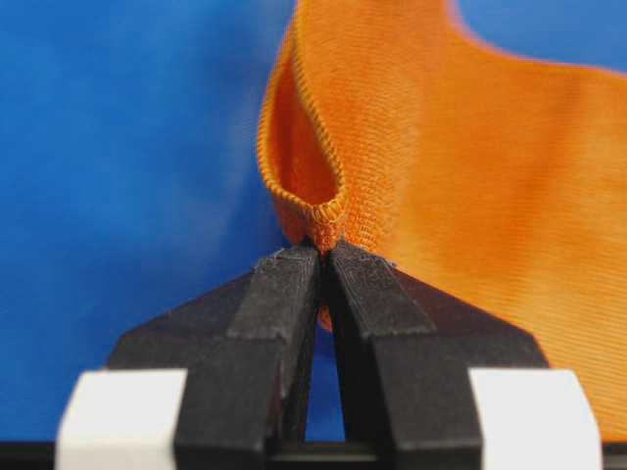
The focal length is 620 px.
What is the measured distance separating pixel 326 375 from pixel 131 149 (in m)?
0.12

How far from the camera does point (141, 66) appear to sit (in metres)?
0.27

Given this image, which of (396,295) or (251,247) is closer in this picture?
(396,295)

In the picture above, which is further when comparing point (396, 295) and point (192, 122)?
point (192, 122)

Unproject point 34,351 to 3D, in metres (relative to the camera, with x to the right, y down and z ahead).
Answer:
(-0.095, 0.043, 0.220)

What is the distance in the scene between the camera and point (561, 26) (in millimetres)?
260

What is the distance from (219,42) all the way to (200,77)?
2.0cm

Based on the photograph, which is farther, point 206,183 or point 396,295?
point 206,183

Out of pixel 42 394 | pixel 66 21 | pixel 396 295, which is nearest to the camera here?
pixel 396 295

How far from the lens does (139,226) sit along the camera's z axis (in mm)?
243

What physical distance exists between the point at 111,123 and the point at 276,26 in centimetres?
8.3

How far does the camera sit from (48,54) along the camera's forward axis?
27.8 cm

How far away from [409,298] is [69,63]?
23.1 cm

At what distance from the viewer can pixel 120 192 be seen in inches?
9.86

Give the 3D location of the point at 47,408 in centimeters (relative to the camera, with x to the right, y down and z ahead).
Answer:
(-8.6, 6.0, 21.0)

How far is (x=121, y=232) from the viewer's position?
24.2 cm

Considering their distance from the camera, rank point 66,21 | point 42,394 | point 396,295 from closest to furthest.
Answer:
point 396,295
point 42,394
point 66,21

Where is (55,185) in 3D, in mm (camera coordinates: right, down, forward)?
(-100, -18, 253)

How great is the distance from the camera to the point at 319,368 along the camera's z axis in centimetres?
21.0

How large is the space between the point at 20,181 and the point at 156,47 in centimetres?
8.3

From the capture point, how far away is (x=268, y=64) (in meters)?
0.27

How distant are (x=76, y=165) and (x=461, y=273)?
16.0 cm

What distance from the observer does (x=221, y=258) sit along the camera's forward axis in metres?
0.23
